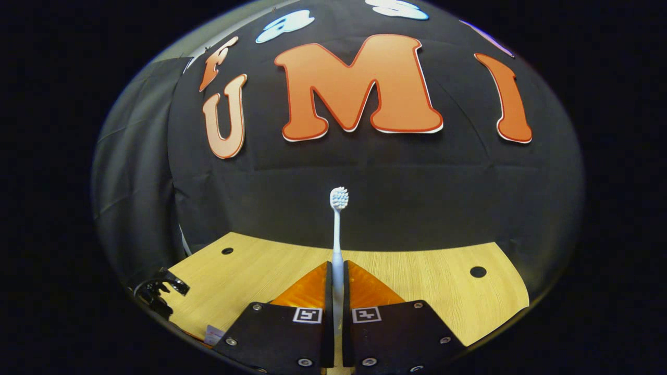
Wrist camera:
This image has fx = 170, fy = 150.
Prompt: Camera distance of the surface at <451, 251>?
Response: Roughly 0.362 m from the viewpoint.

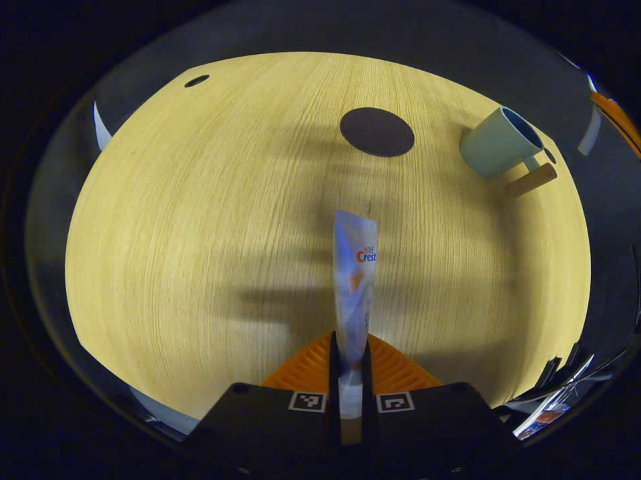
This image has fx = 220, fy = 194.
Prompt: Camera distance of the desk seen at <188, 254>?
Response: Roughly 0.196 m from the viewpoint.

